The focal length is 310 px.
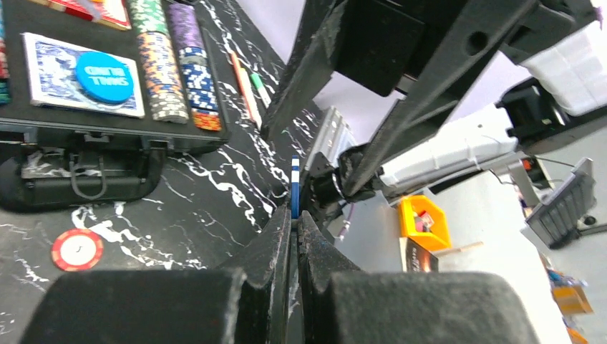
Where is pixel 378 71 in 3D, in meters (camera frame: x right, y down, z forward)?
(0.048, -0.062, 0.183)

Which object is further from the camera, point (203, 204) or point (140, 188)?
point (203, 204)

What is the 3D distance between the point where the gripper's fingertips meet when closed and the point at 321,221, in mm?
441

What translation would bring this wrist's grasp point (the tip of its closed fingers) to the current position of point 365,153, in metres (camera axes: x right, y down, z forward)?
(0.033, -0.027, -0.010)

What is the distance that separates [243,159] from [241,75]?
167 millimetres

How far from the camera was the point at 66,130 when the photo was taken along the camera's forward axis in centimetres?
26.3

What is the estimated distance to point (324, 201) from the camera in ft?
1.91

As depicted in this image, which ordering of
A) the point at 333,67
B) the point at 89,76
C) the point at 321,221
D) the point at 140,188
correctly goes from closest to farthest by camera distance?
the point at 333,67 < the point at 89,76 < the point at 140,188 < the point at 321,221

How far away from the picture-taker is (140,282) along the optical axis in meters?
0.03

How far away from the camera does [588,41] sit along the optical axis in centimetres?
27.3

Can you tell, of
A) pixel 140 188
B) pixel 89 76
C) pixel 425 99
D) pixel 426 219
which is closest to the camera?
pixel 425 99

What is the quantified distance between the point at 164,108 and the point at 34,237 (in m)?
0.17

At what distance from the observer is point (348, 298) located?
0.03 metres

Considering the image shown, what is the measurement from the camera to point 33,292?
249 millimetres

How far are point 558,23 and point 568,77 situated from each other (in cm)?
13.8

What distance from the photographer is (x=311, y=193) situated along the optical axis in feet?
1.91

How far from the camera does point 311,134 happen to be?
0.68 meters

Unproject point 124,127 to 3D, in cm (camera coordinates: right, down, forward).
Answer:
(-17.1, -4.7, 30.2)

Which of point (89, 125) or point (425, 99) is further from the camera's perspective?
point (89, 125)

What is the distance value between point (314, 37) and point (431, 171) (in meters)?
0.41

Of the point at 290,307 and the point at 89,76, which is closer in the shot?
the point at 89,76

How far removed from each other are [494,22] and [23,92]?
325 mm

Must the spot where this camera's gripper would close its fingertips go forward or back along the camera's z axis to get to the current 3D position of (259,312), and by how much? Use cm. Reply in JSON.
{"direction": "back", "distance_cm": 10.1}

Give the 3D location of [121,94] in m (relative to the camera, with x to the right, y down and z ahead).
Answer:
(-0.166, -0.076, 0.288)

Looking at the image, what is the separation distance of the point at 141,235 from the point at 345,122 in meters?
0.61

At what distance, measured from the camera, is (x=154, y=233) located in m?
0.34

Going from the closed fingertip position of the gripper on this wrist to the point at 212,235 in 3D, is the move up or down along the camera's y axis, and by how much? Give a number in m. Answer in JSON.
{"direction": "down", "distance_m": 0.060}
